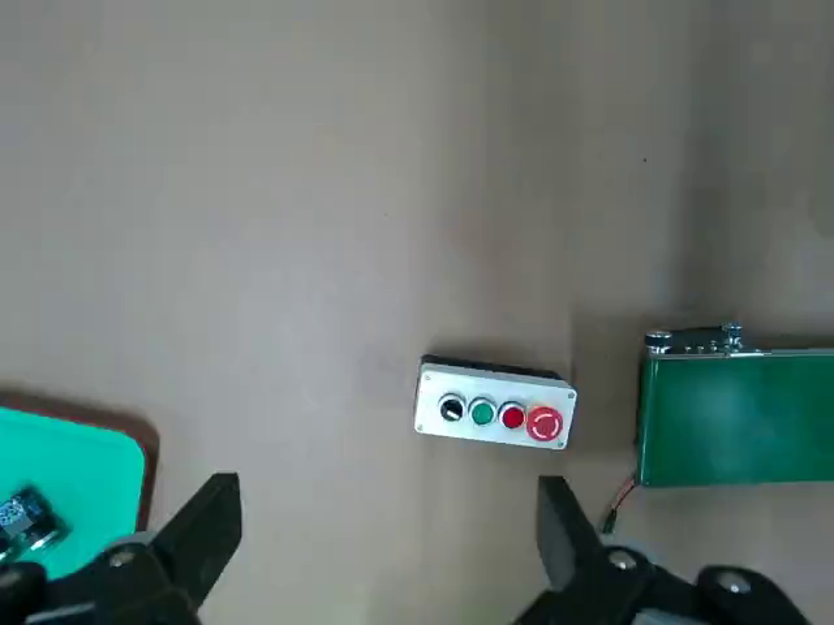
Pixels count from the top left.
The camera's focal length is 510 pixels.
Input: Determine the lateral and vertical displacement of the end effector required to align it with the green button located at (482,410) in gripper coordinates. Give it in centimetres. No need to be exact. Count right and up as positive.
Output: [7, -9]
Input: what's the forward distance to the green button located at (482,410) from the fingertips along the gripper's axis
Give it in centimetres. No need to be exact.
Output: 38
